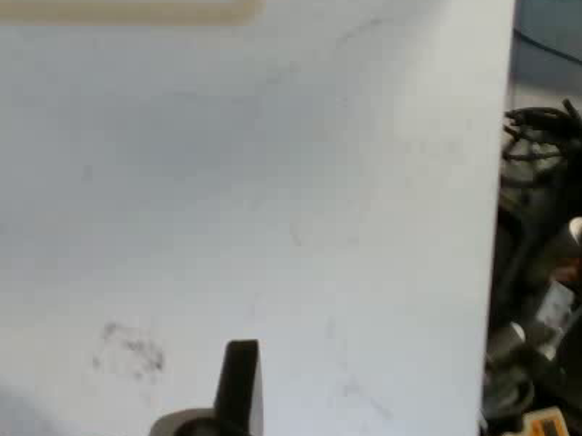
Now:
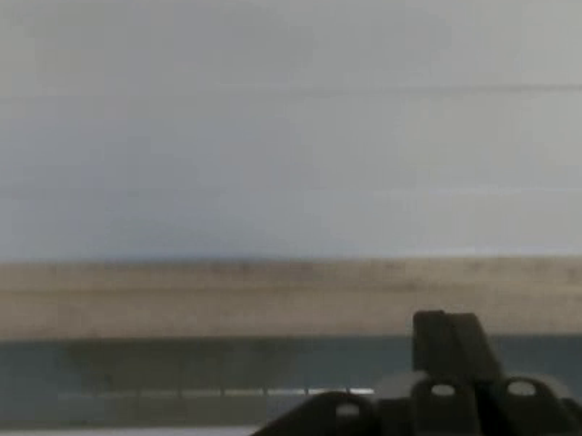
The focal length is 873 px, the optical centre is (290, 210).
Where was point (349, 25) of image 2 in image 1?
out of view
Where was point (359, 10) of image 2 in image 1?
out of view
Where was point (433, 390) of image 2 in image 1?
on the gripper
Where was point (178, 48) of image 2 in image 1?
out of view
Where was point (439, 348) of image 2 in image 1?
on the gripper
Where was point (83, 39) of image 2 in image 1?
out of view
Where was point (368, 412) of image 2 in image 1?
on the gripper
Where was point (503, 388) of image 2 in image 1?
on the gripper
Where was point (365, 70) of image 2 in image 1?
out of view
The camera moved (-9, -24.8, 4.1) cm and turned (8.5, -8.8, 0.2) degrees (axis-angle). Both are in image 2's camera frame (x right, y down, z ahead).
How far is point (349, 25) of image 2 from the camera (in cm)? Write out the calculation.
Same point in image 1: out of view, so can't triangulate
Depth by eye ≈ 25.0 cm
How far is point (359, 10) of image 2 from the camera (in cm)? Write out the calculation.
Same point in image 1: out of view, so can't triangulate
Depth by eye ≈ 24.8 cm
